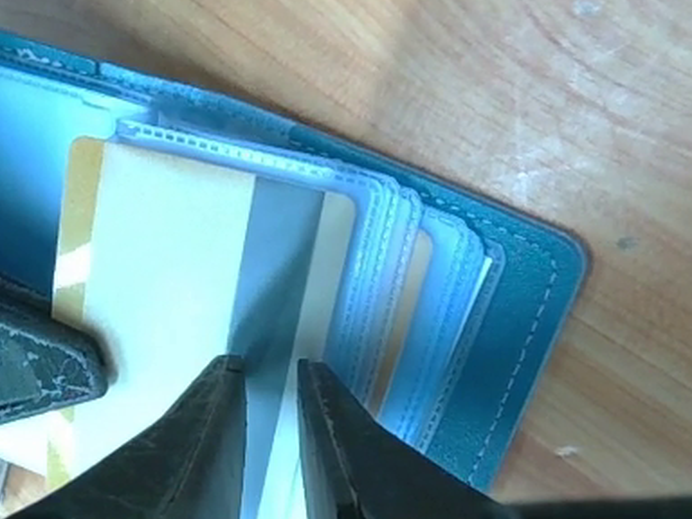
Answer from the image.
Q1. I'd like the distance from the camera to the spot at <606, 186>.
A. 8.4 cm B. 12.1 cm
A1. B.

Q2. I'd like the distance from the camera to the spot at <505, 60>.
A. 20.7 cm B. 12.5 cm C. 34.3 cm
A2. B.

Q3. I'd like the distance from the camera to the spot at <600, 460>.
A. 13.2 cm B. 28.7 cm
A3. A.

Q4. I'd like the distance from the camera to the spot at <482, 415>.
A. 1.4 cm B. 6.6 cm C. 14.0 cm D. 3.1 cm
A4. C.

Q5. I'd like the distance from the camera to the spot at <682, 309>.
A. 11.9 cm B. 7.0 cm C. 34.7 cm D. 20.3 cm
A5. A.

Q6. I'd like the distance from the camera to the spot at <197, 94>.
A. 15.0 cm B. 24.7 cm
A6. A.

